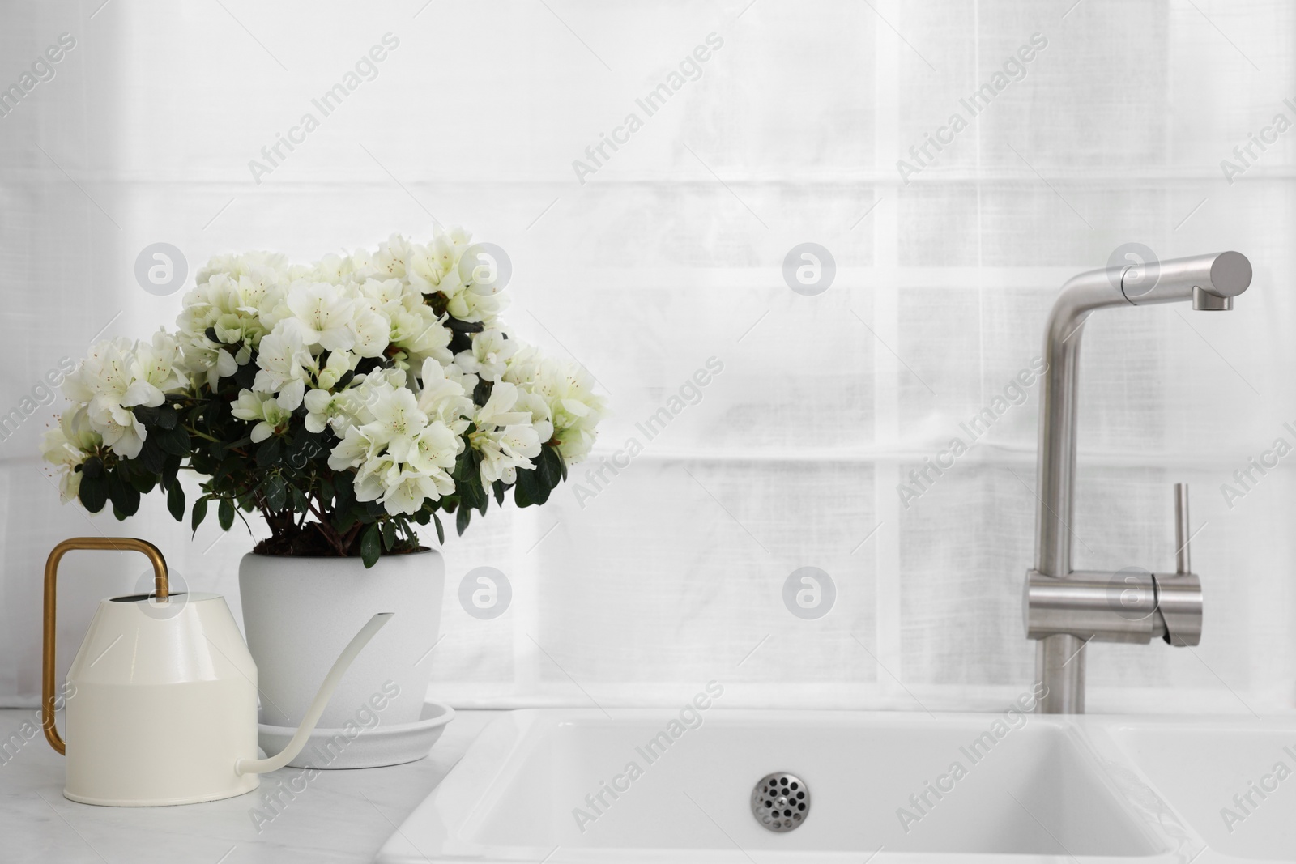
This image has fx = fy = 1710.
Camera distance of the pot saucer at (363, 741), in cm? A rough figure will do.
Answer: 116 centimeters.
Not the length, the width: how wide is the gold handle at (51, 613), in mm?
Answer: About 82 millimeters.
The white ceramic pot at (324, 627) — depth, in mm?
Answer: Roughly 1167 millimeters from the viewpoint.
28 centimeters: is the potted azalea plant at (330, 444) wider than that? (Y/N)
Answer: Y
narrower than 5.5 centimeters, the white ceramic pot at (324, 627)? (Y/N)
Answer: N
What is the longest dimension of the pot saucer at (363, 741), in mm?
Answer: It comes to about 133 millimeters.
